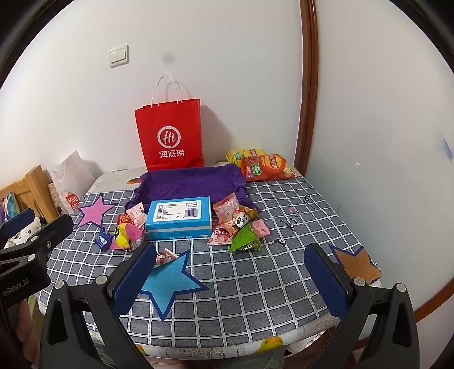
The blue star seen at (x=167, y=281) lies at a distance from the red paper bag seen at (x=169, y=130) of about 469 millimetres.
The true width of the blue box is 98 millimetres.
The image puts the blue box at a depth of 377 millimetres.
The estimated depth of the purple cloth seen at (x=216, y=182) from the camera is 595 millimetres.
